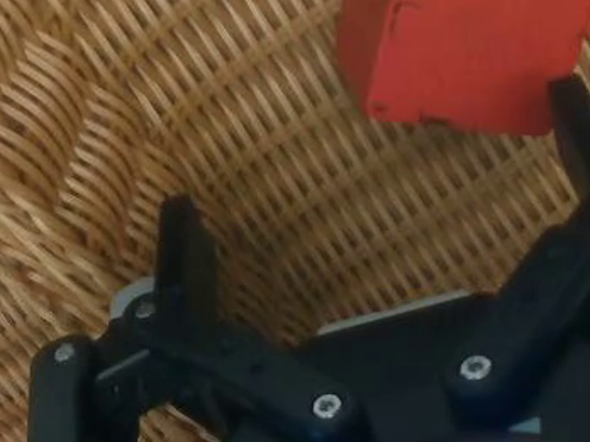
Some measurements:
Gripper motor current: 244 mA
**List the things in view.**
A red block, a woven wicker surface and a black robot gripper are in view.

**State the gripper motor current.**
244 mA

**is the surface at (482, 26) further away than 100 millimeters from cam
(Y/N)**
Y.

**How far from the camera would you say the surface at (61, 266) is? Give it in millimeters.**
Looks like 281 millimeters.

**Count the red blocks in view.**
There is one red block.

**quick q: the cube at (472, 5) under 100 millimeters from the cam? (Y/N)**
N.

**Find the distance between the surface at (445, 160) and the camera. Give it in millimeters.**
Somewhere near 328 millimeters.

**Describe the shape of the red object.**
Block-like, roughly a cube

